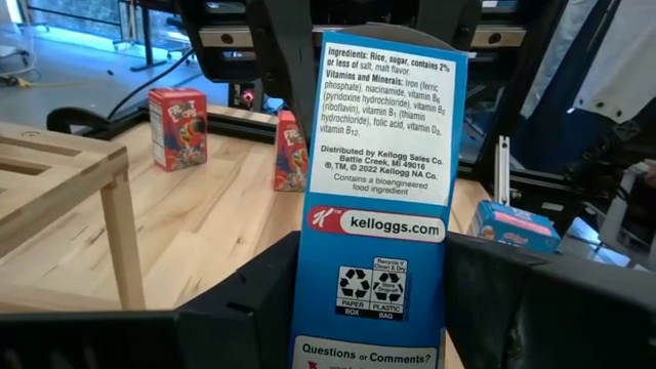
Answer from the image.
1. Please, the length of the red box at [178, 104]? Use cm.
13.0 cm
